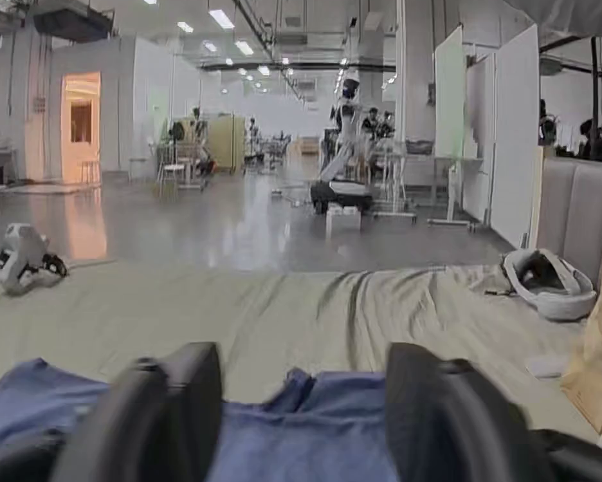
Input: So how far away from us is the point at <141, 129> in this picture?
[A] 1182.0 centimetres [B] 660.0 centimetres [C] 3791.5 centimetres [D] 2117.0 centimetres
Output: B
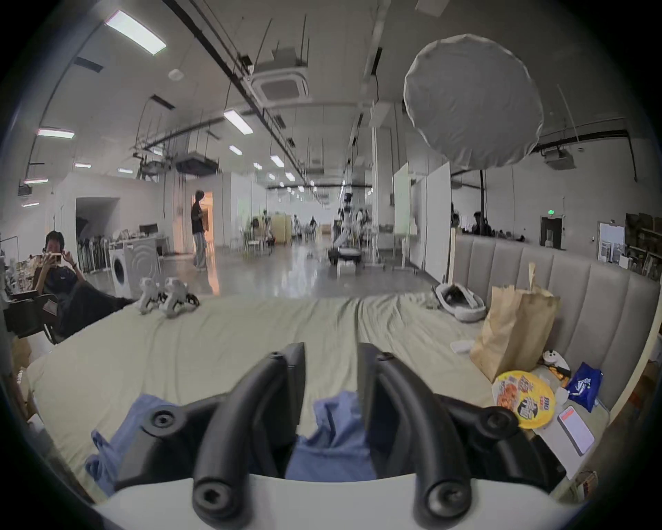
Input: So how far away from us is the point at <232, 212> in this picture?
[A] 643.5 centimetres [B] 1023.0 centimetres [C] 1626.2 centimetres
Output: A
